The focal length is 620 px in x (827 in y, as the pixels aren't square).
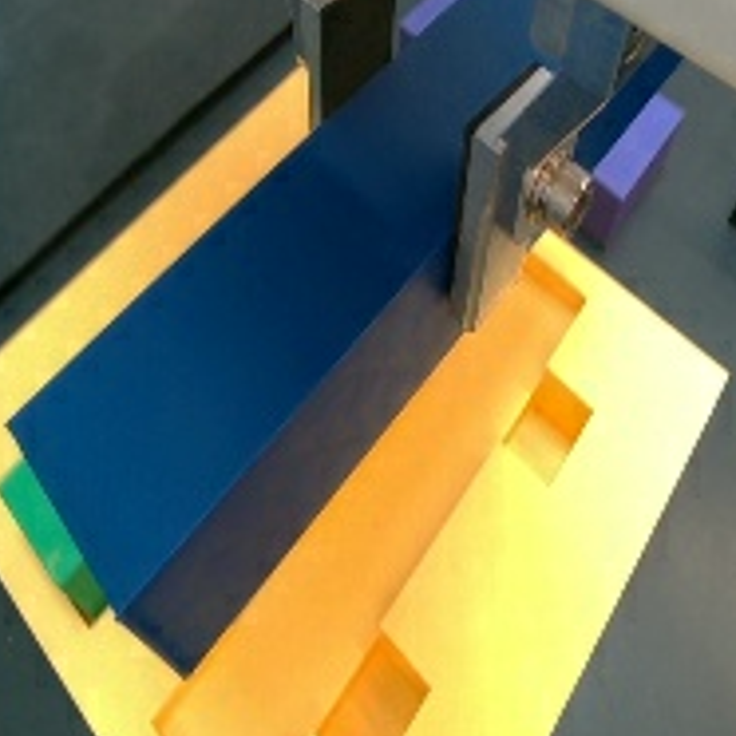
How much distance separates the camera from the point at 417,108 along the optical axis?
0.137m

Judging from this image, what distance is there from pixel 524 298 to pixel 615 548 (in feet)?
0.299

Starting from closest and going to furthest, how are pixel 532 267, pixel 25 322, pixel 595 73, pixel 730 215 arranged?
1. pixel 595 73
2. pixel 532 267
3. pixel 25 322
4. pixel 730 215

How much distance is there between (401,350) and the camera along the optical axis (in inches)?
5.15

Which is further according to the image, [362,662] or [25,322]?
[25,322]

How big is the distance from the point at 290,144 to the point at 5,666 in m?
0.211

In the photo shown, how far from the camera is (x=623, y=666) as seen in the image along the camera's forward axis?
0.844ft

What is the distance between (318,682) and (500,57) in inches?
6.33

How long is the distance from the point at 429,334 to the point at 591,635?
0.390 ft

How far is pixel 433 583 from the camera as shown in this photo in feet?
0.712

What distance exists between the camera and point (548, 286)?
0.275 meters

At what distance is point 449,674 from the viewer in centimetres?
20.5

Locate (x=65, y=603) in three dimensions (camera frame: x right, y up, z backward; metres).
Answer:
(-0.105, -0.061, -0.215)

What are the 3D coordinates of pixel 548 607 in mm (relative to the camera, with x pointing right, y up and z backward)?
(62, -62, -213)

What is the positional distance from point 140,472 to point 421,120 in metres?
0.080

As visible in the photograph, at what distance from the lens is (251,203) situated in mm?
126

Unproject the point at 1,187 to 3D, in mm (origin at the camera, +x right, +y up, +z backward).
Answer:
(-191, 71, -320)

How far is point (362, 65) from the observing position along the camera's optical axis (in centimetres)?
14.2

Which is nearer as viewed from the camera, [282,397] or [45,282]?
[282,397]

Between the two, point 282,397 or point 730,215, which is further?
point 730,215

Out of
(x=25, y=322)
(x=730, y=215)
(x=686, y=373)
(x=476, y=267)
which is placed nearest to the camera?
(x=476, y=267)

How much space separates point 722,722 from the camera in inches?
9.79
